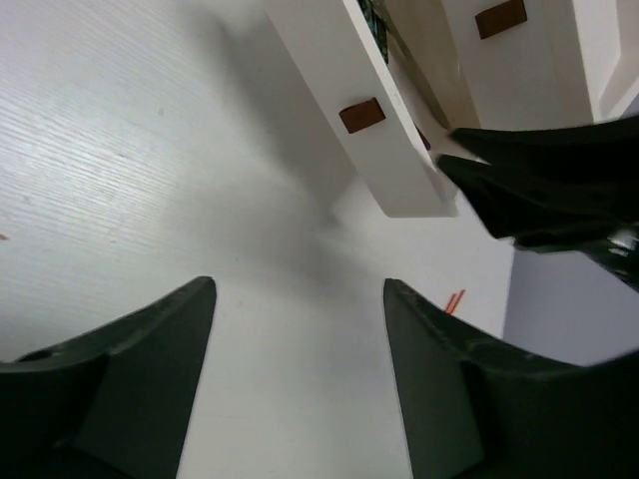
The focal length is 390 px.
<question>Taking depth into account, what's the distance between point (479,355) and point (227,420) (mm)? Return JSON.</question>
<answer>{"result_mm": 364}</answer>
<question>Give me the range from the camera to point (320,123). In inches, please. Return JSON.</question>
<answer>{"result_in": 18.1}</answer>
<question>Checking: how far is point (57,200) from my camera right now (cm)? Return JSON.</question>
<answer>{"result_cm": 28.6}</answer>
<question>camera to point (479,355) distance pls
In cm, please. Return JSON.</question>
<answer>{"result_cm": 7.6}</answer>
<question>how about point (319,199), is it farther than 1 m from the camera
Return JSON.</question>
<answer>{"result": false}</answer>
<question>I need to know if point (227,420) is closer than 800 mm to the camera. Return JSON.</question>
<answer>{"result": true}</answer>
